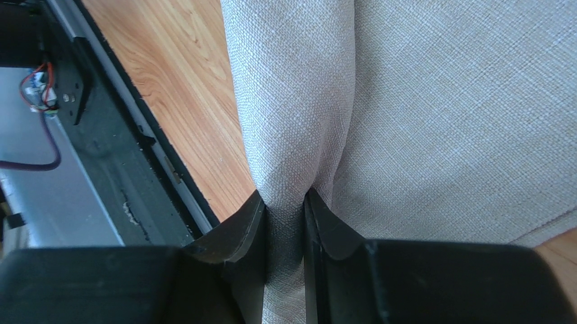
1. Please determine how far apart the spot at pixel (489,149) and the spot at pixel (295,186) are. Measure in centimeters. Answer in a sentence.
As the crow flies, the spot at pixel (489,149) to the spot at pixel (295,186) is 7.4 cm.
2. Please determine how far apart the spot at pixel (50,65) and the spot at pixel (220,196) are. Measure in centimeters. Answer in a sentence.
As the crow flies, the spot at pixel (50,65) to the spot at pixel (220,196) is 26.4 cm.
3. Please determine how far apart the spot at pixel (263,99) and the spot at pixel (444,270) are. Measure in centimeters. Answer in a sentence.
As the crow flies, the spot at pixel (263,99) to the spot at pixel (444,270) is 8.7 cm.
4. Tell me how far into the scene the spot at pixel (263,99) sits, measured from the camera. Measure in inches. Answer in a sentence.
From where the picture was taken, the spot at pixel (263,99) is about 4.2 in away.
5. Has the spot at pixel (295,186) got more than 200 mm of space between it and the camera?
No
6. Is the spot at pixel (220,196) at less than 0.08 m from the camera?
No
